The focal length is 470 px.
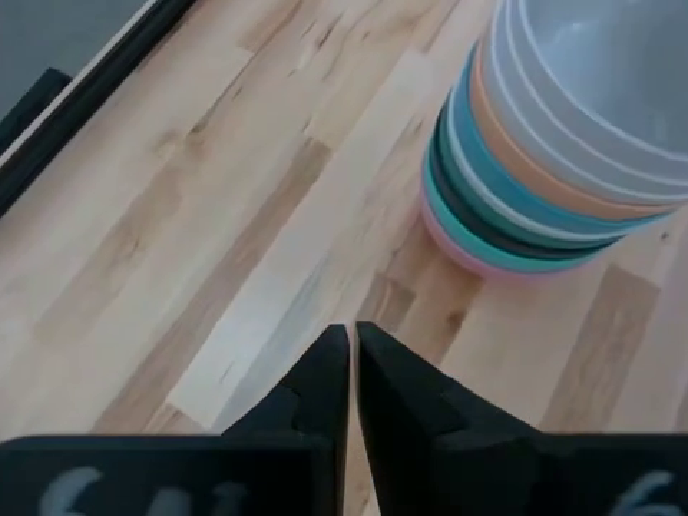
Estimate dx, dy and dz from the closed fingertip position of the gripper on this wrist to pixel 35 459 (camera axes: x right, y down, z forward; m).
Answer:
(-0.024, -0.005, -0.077)

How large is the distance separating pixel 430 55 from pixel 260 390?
374 mm

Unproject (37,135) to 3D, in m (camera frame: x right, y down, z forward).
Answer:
(-0.286, -0.115, 0.409)

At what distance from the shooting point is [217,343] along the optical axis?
37.7 cm

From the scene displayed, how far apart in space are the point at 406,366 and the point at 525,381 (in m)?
0.343

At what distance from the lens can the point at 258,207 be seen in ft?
1.380

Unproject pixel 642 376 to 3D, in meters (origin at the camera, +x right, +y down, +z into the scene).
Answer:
(0.242, 0.096, 0.395)

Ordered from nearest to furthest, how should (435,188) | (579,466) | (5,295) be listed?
1. (579,466)
2. (435,188)
3. (5,295)

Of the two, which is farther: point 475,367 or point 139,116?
point 139,116

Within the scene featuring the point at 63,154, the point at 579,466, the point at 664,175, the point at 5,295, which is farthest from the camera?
the point at 63,154

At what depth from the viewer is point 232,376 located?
369mm

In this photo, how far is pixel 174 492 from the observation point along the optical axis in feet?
0.114

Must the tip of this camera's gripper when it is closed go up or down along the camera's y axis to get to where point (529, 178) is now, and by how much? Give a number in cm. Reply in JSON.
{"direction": "up", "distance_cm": 6.2}

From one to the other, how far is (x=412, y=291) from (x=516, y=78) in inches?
8.39

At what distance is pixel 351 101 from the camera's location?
0.465 meters

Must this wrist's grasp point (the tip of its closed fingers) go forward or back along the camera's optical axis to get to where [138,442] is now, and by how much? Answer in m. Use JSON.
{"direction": "back", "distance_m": 0.076}

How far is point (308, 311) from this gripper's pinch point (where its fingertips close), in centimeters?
28.5

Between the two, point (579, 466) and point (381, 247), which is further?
point (381, 247)

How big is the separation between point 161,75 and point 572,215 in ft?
1.325

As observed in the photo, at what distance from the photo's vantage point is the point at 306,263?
1.332 ft

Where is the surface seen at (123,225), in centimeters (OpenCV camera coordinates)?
(-19.9, -2.9, 40.5)

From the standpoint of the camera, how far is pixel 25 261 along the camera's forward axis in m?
0.386

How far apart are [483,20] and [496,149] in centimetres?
32.6

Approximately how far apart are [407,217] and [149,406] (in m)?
0.272

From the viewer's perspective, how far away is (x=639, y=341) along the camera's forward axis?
1.327 ft

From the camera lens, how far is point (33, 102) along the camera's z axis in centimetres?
75.6

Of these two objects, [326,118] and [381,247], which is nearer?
[381,247]
